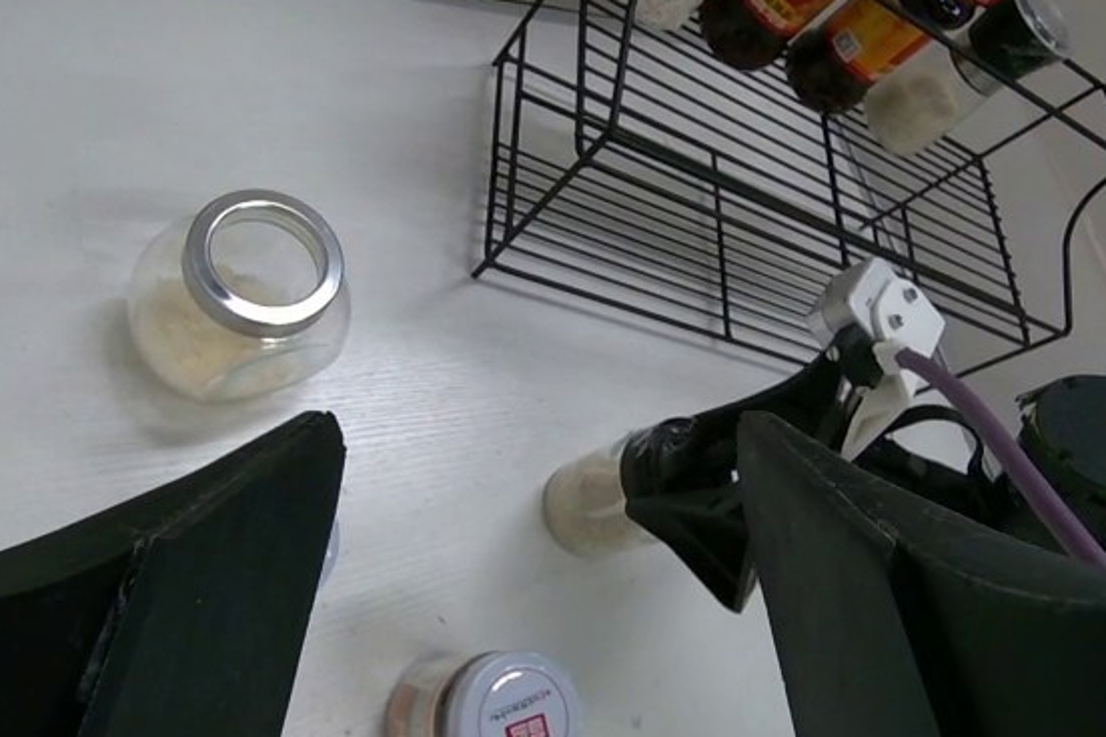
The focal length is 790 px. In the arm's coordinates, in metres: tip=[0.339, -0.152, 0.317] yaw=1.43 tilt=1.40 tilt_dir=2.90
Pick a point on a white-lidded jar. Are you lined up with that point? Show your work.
White-lidded jar: at (485, 725)
Spot straight below the gripper: (244, 624)
Error right in the picture ≈ 0.088 m
Error up in the picture ≈ -0.046 m
Picture right, in the arm's axes = (cos(yaw), sin(yaw)) = (cos(1.43), sin(1.43)) = (0.140, 0.990)
Picture up, in the arm's axes = (-sin(yaw), cos(yaw)) = (-0.990, 0.140)
Move = error right × picture right + error up × picture up = 0.088 × (0.140, 0.990) + (-0.046) × (-0.990, 0.140) = (0.058, 0.081) m
Goal = tip + move = (0.339, -0.152) + (0.058, 0.081) = (0.397, -0.071) m
Distance to move = √(0.058² + 0.081²) = 0.100 m
Lined up (within 0.02 m)? 0.100 ≥ 0.02, so no
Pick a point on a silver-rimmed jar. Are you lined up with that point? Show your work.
Silver-rimmed jar: at (239, 289)
Spot straight below the gripper: (244, 624)
Error right in the picture ≈ -0.041 m
Error up in the picture ≈ 0.126 m
Picture right, in the arm's axes = (cos(yaw), sin(yaw)) = (cos(1.43), sin(1.43)) = (0.140, 0.990)
Picture up, in the arm's axes = (-sin(yaw), cos(yaw)) = (-0.990, 0.140)
Move = error right × picture right + error up × picture up = -0.041 × (0.140, 0.990) + 0.126 × (-0.990, 0.140) = (-0.130, -0.023) m
Goal = tip + move = (0.339, -0.152) + (-0.130, -0.023) = (0.209, -0.175) m
Distance to move = √((-0.130)² + (-0.023)²) = 0.132 m
Lined up (within 0.02 m)? 0.132 ≥ 0.02, so no
